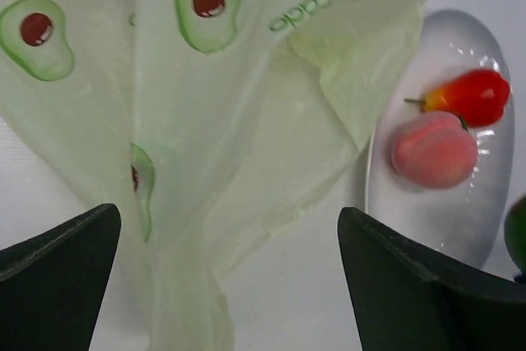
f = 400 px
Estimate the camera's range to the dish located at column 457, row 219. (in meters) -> Roughly 0.455 meters from the viewpoint.
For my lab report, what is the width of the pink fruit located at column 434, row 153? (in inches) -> roughly 2.9 inches
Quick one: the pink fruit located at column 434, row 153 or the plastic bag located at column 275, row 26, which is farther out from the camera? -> That would be the pink fruit.
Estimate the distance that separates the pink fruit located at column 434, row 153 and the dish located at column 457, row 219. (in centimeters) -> About 13.1 centimeters apart.
